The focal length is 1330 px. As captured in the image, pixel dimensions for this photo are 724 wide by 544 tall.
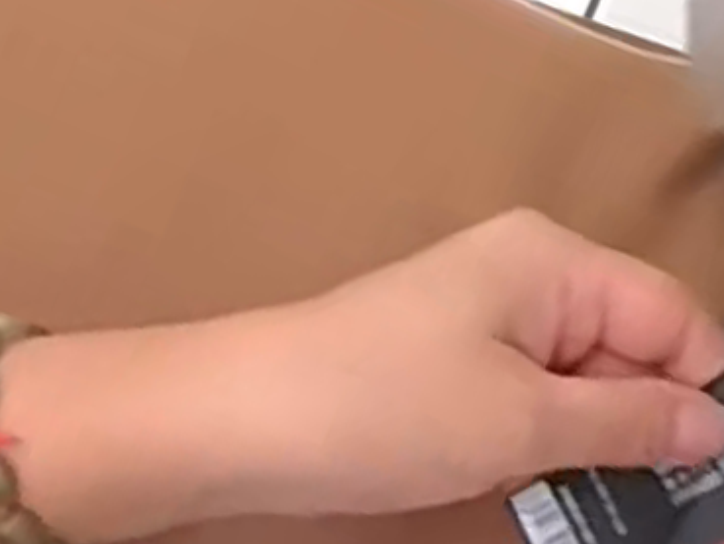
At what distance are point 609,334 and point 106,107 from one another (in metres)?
0.18

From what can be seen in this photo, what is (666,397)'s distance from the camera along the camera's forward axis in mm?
311

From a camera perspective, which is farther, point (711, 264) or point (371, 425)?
point (711, 264)

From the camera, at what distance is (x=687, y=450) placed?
1.033ft

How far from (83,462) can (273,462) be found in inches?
1.67

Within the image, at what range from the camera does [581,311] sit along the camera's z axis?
31.0 cm

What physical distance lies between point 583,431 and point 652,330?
3.2cm

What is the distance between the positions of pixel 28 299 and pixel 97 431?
3.96 inches

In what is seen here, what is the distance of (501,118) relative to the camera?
393 millimetres

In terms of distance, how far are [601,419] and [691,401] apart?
26 millimetres

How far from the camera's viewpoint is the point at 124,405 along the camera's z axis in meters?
0.30

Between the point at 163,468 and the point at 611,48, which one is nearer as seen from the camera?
the point at 163,468

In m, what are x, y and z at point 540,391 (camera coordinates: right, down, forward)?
(0.040, 0.027, 0.295)

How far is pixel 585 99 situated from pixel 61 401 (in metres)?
0.18

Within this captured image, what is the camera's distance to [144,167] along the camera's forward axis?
0.40 m

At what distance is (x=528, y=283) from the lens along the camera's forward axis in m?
0.30

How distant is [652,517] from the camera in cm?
31.9

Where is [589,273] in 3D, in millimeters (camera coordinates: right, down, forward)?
(53, 0, 310)

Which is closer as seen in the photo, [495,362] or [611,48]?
[495,362]

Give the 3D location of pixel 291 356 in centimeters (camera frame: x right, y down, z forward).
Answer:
(-1.6, 1.9, 30.4)

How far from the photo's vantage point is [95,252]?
39.2cm
